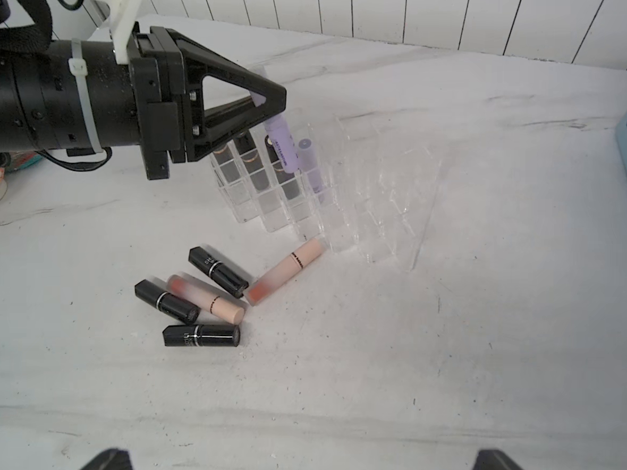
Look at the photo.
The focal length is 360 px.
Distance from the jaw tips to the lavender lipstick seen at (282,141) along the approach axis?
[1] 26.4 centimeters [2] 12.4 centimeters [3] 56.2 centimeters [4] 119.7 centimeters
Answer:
1
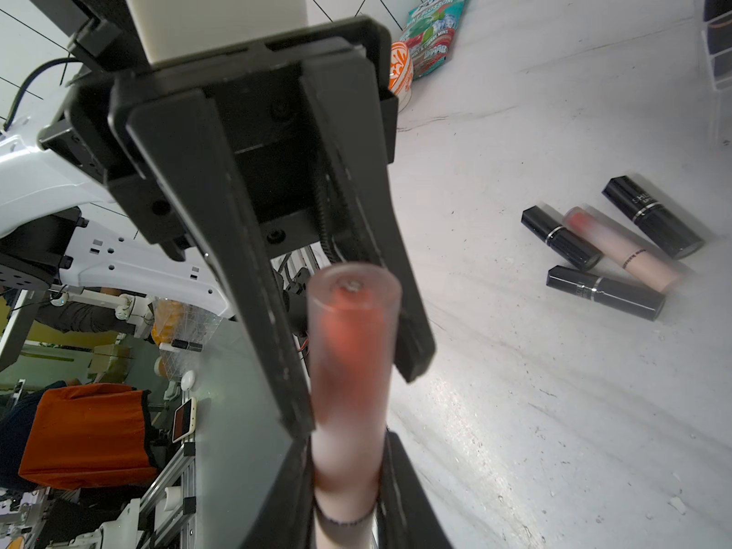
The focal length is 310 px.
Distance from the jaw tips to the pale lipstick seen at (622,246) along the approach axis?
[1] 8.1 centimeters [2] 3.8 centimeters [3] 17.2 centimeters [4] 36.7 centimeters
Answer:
3
